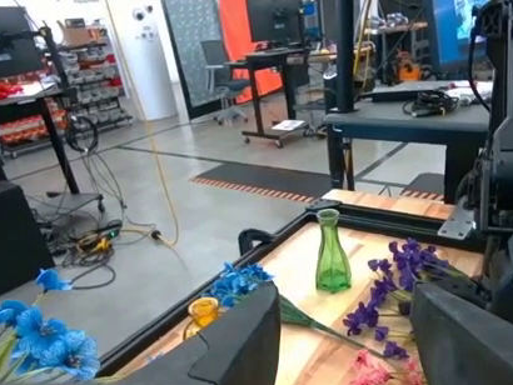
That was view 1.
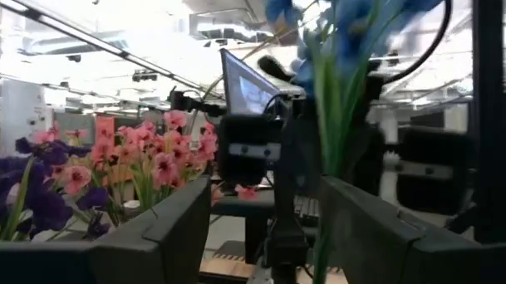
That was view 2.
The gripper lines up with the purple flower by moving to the left.
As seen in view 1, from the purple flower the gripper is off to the left.
